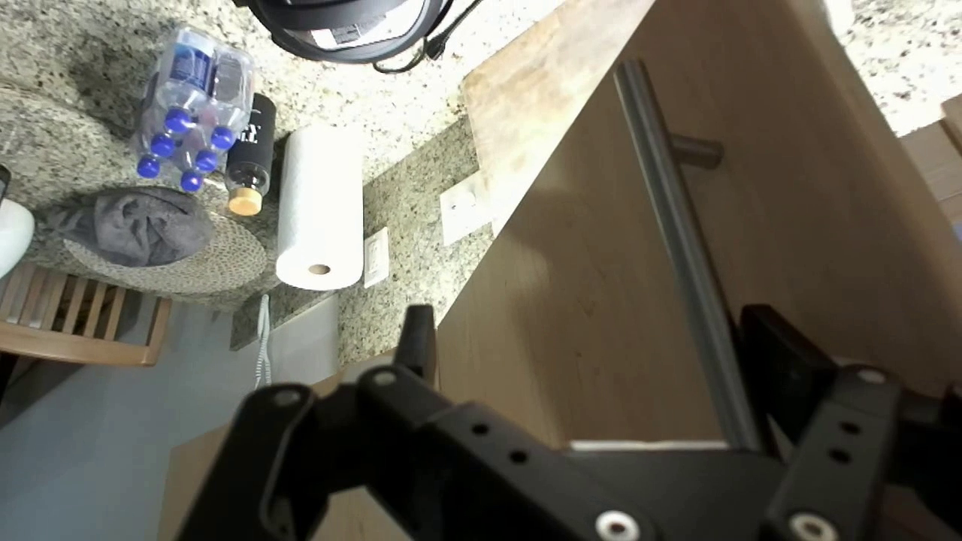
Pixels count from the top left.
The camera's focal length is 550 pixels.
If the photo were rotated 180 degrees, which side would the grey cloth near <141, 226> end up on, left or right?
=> right
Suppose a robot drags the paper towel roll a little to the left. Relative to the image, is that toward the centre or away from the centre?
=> away from the centre
